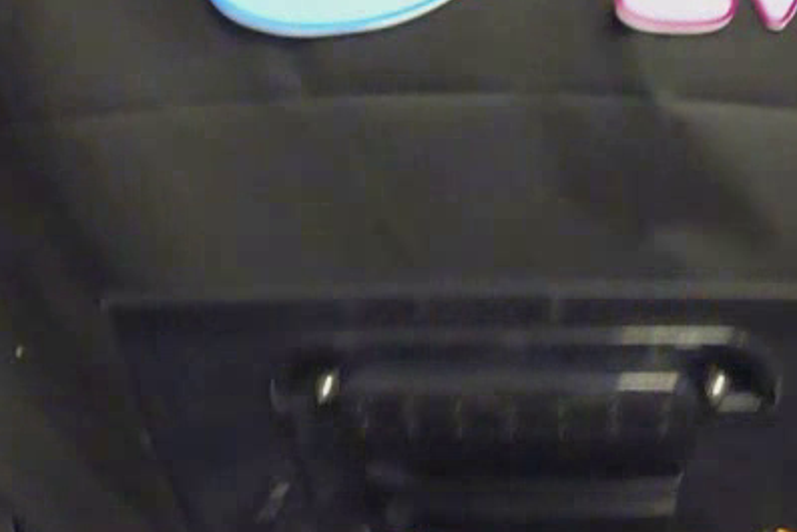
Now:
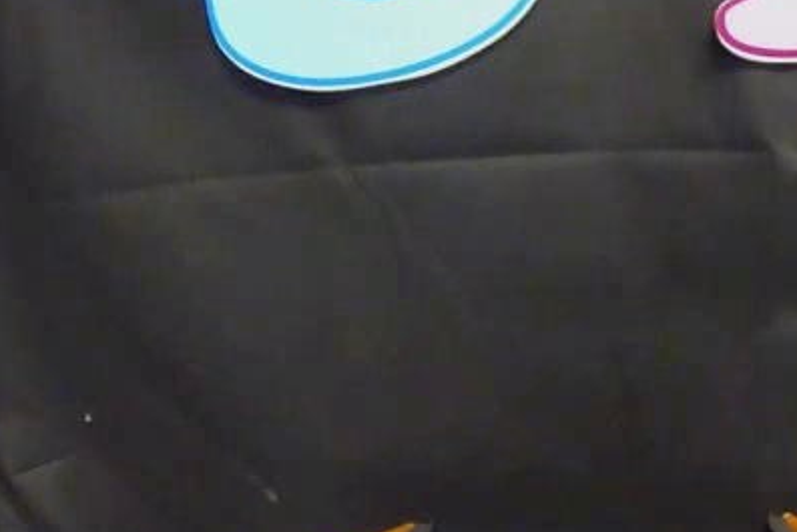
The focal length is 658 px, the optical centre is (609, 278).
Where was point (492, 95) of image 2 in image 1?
[435, 45]
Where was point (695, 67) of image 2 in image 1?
[598, 31]
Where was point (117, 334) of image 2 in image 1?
[70, 253]
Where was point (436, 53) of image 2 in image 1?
[393, 10]
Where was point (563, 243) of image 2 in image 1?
[482, 166]
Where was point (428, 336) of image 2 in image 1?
[363, 245]
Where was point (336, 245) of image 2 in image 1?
[291, 165]
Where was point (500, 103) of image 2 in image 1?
[442, 51]
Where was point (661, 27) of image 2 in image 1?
out of view
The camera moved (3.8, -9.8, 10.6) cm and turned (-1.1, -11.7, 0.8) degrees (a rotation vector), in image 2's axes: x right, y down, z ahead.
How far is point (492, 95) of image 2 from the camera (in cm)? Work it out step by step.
In image 1: (435, 45)
Lens distortion: too large to triangulate
Depth by eye ≈ 45.0 cm
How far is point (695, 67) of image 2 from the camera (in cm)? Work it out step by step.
In image 1: (598, 31)
Lens distortion: too large to triangulate
Depth by eye ≈ 44.1 cm
